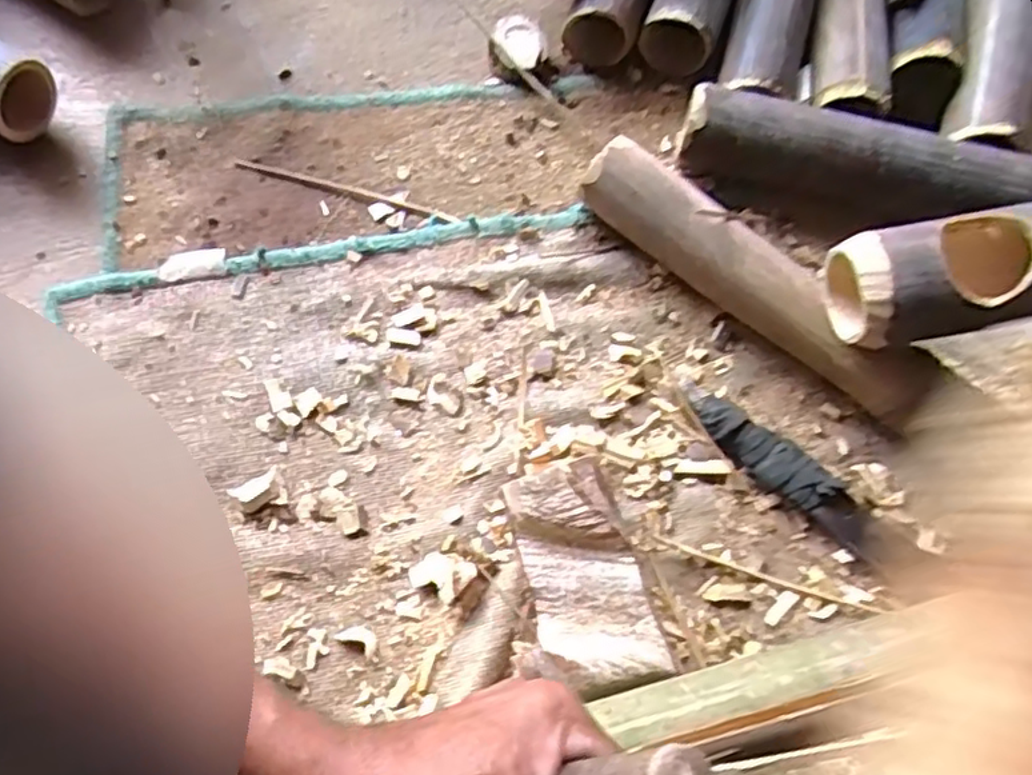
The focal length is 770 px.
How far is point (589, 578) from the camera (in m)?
0.47
